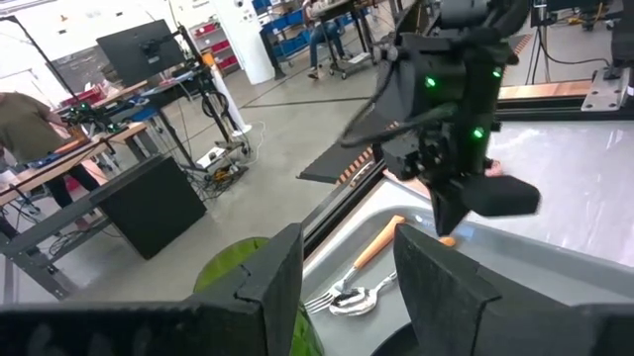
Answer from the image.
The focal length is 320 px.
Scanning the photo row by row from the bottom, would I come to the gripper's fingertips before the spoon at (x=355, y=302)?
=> no
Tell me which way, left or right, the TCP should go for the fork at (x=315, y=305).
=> left
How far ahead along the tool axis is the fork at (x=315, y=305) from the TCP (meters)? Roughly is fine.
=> 0.26 meters
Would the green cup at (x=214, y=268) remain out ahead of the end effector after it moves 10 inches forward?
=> no
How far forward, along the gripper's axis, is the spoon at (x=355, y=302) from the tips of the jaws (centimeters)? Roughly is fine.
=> 24 centimeters
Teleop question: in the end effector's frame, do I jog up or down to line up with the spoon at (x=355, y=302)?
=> down
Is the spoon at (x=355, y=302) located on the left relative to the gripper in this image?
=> no
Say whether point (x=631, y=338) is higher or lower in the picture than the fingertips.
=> lower
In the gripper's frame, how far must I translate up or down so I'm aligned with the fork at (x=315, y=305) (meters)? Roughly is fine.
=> down: 0.25 meters
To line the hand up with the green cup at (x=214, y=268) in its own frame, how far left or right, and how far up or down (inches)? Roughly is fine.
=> left: 4 inches, then down: 5 inches
